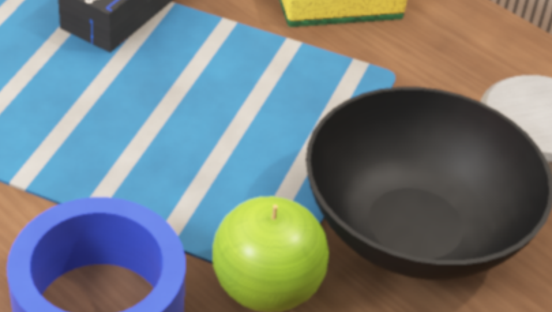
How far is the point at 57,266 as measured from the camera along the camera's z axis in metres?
0.690

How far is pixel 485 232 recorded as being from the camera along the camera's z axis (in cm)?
74.1

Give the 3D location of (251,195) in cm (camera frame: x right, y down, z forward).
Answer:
(-1.6, 2.6, 75.5)

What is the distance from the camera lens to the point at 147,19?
873mm

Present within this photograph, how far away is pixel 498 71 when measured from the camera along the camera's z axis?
34.15 inches

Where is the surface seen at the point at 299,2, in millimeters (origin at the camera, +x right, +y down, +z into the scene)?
(18, -118, 869)

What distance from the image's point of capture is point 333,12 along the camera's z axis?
34.79 inches

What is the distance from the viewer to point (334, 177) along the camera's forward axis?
747 mm

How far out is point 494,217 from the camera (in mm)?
745

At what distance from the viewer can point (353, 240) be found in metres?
0.674

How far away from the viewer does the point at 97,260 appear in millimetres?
705
